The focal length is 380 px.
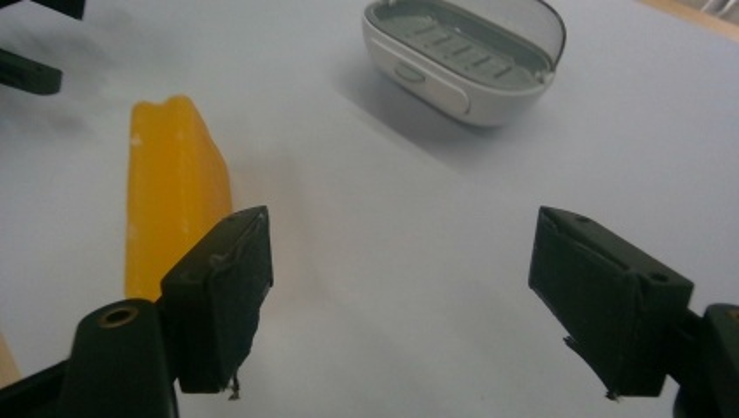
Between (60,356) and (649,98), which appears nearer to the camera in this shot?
(60,356)

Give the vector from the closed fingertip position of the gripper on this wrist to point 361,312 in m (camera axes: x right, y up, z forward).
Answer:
(-0.013, -0.049, 0.089)

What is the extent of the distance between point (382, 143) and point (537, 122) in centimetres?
11.0

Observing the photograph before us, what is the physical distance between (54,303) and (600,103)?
1.210 ft

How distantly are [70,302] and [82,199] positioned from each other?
0.224 feet

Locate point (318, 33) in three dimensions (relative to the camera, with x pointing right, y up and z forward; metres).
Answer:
(-0.042, 0.146, 0.316)

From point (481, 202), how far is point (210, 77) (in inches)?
8.83

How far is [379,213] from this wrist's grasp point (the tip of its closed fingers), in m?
0.12

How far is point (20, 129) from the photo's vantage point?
0.27 metres

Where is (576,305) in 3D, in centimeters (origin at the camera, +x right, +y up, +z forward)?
(4.4, -2.1, 8.0)

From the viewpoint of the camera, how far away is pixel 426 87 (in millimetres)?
226

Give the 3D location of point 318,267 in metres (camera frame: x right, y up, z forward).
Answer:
(-0.029, -0.033, 0.214)

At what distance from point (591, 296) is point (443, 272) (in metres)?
0.14

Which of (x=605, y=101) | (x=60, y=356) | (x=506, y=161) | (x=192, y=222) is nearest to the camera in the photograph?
(x=192, y=222)

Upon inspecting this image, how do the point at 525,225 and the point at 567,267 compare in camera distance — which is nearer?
the point at 567,267

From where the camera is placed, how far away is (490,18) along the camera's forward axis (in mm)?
261

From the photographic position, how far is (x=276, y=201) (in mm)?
236

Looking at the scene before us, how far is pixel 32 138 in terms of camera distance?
26.4cm

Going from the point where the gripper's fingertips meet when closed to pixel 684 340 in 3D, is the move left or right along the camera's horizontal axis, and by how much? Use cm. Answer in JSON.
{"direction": "right", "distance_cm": 4.4}

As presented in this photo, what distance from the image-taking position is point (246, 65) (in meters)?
0.30

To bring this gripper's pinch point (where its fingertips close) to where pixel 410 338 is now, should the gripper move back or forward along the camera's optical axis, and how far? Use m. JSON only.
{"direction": "forward", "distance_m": 0.082}

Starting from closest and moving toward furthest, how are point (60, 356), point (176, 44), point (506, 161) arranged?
point (60, 356), point (506, 161), point (176, 44)

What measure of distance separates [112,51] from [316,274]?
264mm

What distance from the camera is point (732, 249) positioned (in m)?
0.21

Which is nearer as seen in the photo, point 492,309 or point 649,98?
point 492,309

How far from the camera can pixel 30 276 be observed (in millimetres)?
214

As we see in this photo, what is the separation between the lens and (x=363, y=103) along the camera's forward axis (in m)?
0.28
